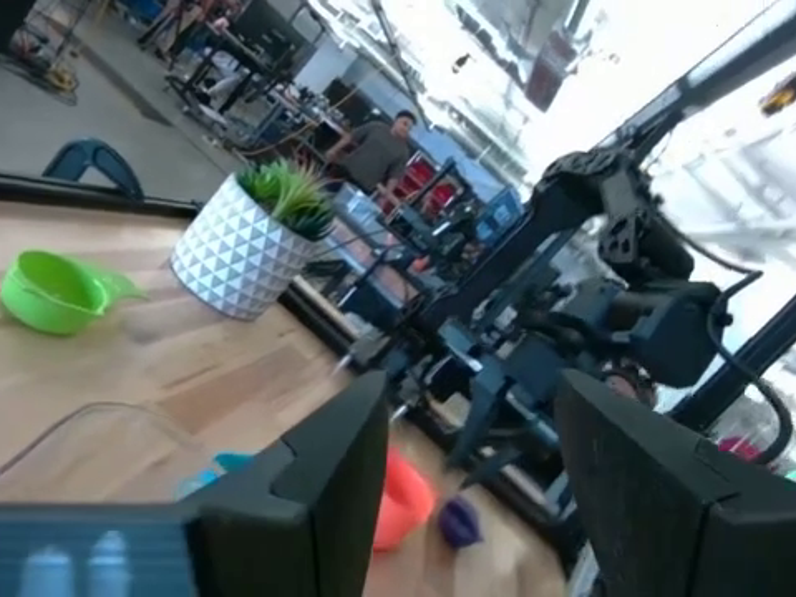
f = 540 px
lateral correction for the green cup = left
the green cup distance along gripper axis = 30 centimeters
